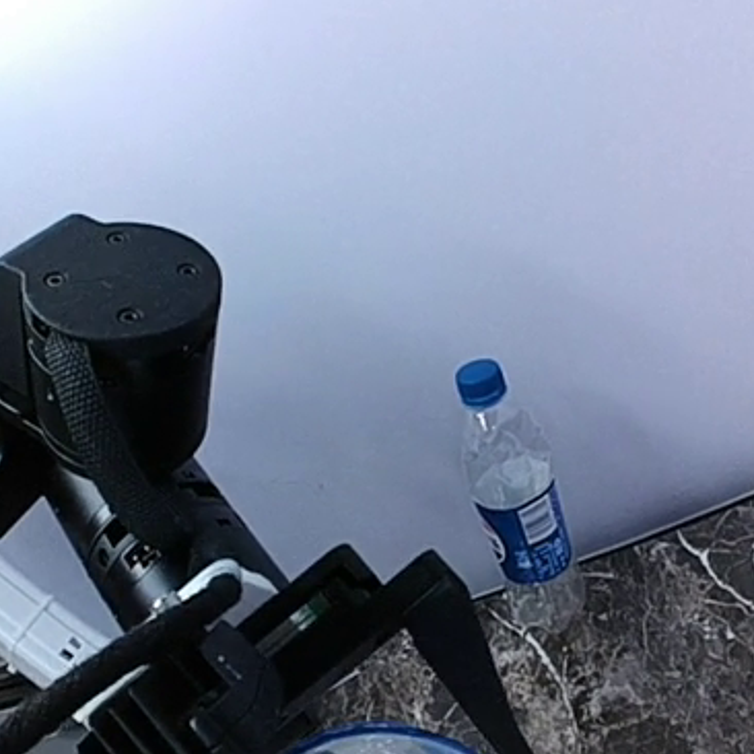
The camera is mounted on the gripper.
- i need the depth for the blue label located at [532, 546]
(Unit: cm)
- 49.4 centimetres.
- How wide do my fingers need to spread to hold the bottle located at [505, 452] (cm)?
- 5.7 centimetres.
- Give me the range from the camera to the bottle located at [505, 452]. (Unit: cm)
- 46.2 centimetres.
